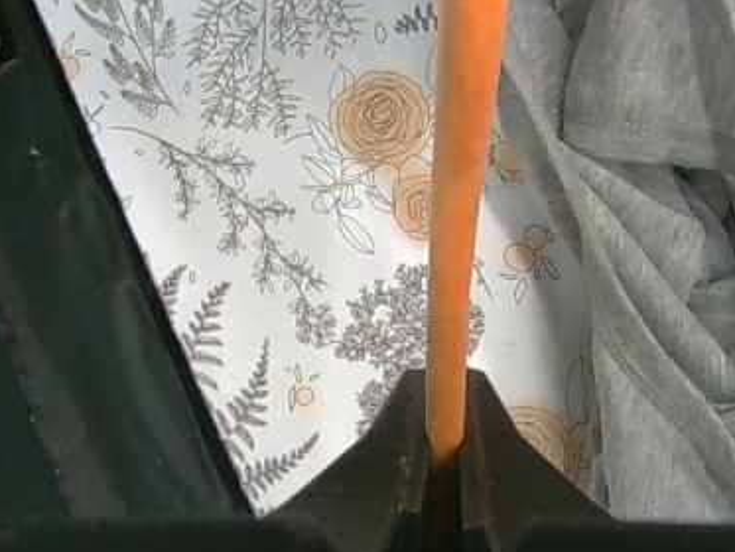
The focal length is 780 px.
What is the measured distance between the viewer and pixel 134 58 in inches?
13.46

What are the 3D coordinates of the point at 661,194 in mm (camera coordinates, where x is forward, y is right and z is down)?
(240, 94, -26)

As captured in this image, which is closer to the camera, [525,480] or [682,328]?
[525,480]

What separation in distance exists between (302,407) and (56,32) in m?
0.194

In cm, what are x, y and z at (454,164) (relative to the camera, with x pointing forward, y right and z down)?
(8.2, 0.9, -1.2)

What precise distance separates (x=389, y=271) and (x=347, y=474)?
222 mm

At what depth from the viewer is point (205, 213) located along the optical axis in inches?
12.97

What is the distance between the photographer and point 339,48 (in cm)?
32.5

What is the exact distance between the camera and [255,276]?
32.3cm

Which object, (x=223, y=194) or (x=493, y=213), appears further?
(x=223, y=194)

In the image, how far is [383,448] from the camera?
10.1cm

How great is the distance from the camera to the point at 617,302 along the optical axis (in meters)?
0.234

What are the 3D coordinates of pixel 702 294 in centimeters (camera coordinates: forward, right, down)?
(22.8, 10.3, 0.6)

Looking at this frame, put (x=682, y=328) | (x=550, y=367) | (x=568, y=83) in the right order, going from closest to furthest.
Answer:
1. (x=682, y=328)
2. (x=568, y=83)
3. (x=550, y=367)

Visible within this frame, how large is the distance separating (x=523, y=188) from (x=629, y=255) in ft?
0.244

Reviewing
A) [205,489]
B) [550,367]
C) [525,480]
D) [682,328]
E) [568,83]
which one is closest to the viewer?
[525,480]

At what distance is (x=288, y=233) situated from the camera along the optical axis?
322 millimetres

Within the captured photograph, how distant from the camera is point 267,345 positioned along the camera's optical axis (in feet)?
1.048

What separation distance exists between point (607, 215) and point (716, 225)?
37 mm

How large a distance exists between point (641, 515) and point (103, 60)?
0.924 ft

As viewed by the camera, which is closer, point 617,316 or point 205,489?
point 617,316

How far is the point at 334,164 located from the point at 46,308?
13.6 cm

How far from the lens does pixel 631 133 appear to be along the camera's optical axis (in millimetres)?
234
